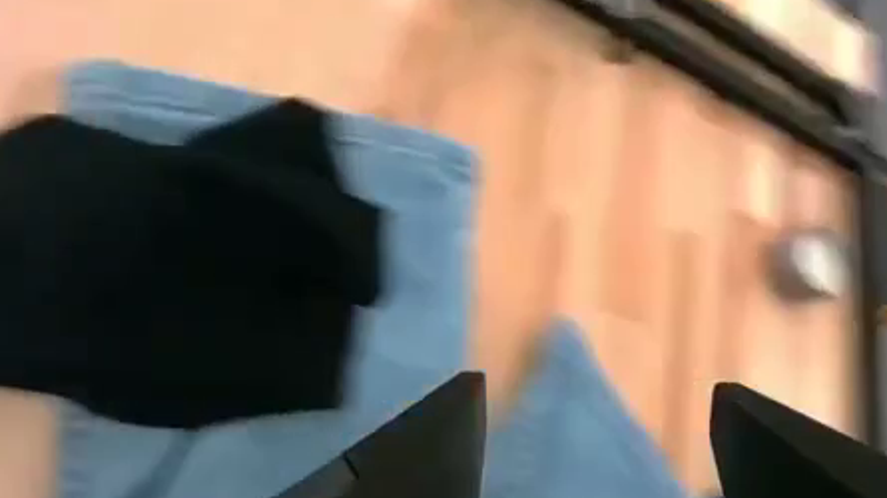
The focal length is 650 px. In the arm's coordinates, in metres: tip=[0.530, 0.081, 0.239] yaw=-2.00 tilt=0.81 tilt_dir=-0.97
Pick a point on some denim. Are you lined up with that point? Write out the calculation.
Denim: pixel (156, 483)
Spot straight below the gripper: (312, 485)
Error right in the image: about -0.066 m
Error up in the image: about -0.002 m
Image right, in the arm's axes = (cos(yaw), sin(yaw)) = (cos(-2.00), sin(-2.00)) = (-0.416, -0.909)
Image up, in the arm's axes = (-sin(yaw), cos(yaw)) = (0.909, -0.416)
Move = error right * image right + error up * image up = -0.066 * (-0.416, -0.909) + (-0.002) * (0.909, -0.416) = (0.026, 0.061) m
New position = tip + move = (0.530, 0.081) + (0.026, 0.061) = (0.556, 0.142) m
Length of the move = sqrt(0.026^2 + 0.061^2) = 0.066 m
Lined up (within 0.02 m)? 0.066 >= 0.02, so no
